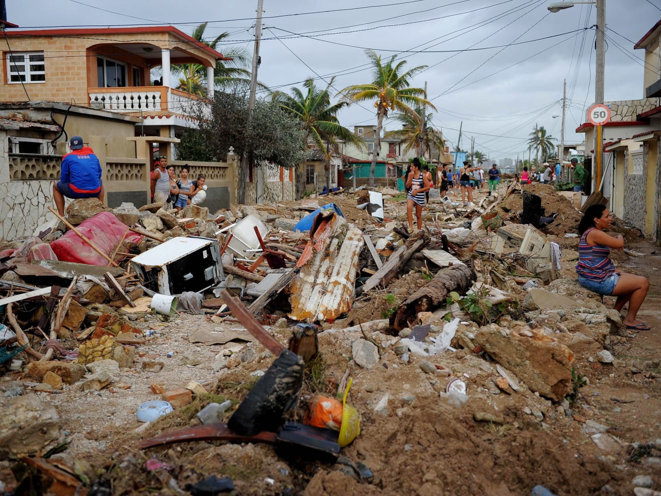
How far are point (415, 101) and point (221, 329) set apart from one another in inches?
1275

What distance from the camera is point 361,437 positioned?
3679 mm

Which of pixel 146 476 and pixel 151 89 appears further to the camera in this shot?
pixel 151 89

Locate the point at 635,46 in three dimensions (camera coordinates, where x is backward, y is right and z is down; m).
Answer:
(-22.10, 12.16, -8.00)

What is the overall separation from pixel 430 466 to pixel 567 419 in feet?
4.61

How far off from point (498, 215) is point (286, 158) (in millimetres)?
11655

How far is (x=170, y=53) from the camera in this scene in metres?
23.0

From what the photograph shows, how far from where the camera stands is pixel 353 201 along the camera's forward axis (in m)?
19.7

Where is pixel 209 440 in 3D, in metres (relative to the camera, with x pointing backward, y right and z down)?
(-3.43, -0.75, 1.19)

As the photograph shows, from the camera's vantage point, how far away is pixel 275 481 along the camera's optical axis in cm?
318

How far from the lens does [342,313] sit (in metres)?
7.12

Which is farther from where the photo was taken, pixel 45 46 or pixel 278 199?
pixel 278 199

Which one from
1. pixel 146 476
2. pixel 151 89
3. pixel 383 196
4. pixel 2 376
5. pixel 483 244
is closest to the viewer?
pixel 146 476

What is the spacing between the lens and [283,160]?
24.0 m

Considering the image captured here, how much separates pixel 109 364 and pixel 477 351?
11.3 feet

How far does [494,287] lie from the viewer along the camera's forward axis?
23.2ft

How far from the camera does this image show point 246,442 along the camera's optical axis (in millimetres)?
3402

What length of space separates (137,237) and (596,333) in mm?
6934

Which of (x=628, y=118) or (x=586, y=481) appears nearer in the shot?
(x=586, y=481)

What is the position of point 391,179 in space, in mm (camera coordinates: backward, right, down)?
(-50679, 5587, -6291)

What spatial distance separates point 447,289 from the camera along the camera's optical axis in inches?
255

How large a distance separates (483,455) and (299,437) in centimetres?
119

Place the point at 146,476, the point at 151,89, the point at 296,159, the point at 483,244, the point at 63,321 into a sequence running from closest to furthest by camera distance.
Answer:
the point at 146,476 → the point at 63,321 → the point at 483,244 → the point at 151,89 → the point at 296,159
